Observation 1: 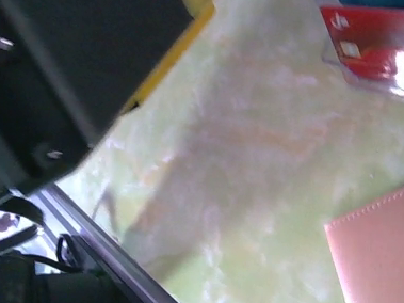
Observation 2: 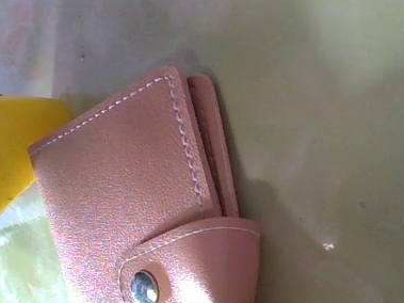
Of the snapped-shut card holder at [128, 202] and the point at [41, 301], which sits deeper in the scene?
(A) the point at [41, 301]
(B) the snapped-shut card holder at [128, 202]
(A) the point at [41, 301]

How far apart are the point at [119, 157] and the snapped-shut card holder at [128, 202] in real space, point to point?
1.2 cm

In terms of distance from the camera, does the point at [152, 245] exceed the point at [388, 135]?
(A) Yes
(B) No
(A) Yes

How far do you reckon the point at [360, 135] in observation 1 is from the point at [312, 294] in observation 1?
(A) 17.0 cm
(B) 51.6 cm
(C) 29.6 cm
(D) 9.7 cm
(D) 9.7 cm

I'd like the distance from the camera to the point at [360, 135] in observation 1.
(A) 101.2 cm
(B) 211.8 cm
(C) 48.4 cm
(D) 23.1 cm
(D) 23.1 cm

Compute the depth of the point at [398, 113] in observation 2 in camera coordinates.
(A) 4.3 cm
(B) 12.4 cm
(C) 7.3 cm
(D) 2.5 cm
(C) 7.3 cm

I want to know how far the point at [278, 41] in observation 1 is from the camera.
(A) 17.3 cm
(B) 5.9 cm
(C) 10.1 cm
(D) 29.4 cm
(D) 29.4 cm

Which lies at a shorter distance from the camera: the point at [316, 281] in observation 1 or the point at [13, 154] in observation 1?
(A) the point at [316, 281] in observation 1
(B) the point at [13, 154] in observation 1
(B) the point at [13, 154] in observation 1

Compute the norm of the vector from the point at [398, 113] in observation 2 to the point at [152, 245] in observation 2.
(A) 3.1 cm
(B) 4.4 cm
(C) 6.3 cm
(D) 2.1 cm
(C) 6.3 cm

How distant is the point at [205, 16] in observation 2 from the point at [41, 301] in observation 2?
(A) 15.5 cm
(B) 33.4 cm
(A) 15.5 cm

